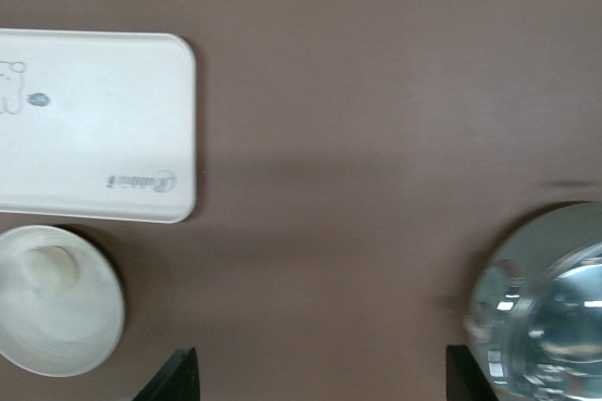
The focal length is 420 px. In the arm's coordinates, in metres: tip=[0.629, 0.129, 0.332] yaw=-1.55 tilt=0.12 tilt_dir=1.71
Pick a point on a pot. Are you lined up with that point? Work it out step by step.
Pot: pixel (586, 330)
Spot straight below the gripper: (373, 214)
Offset right in the picture ~ 0.225 m
Offset up in the picture ~ -0.113 m
Picture right, in the arm's axes = (cos(yaw), sin(yaw)) = (cos(-1.55), sin(-1.55)) = (0.021, -1.000)
Picture up, in the arm's axes = (-sin(yaw), cos(yaw)) = (1.000, 0.021)
Move = offset right * picture right + offset up * picture up = 0.225 * (0.021, -1.000) + (-0.113) * (1.000, 0.021) = (-0.108, -0.227) m
New position = tip + move = (0.629, 0.129) + (-0.108, -0.227) = (0.521, -0.098) m
Length of the move = sqrt((-0.108)**2 + (-0.227)**2) = 0.251 m
Lined up (within 0.02 m)? 0.251 >= 0.02, so no
